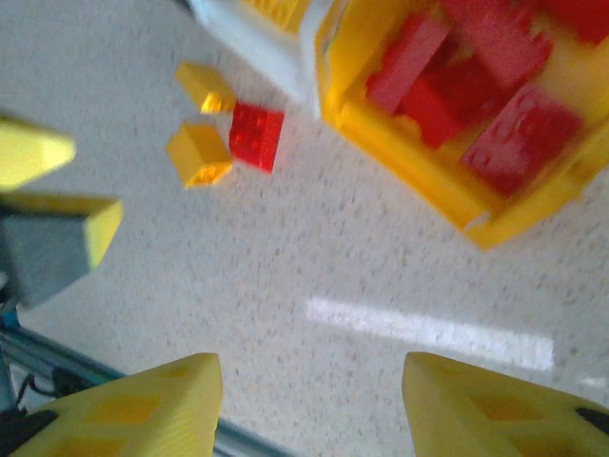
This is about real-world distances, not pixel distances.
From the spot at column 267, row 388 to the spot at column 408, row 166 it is 247 mm.
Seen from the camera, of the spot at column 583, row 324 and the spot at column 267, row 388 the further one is the spot at column 267, row 388.
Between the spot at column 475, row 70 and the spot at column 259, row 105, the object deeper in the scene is the spot at column 259, row 105.
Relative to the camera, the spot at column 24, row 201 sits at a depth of 173 mm.
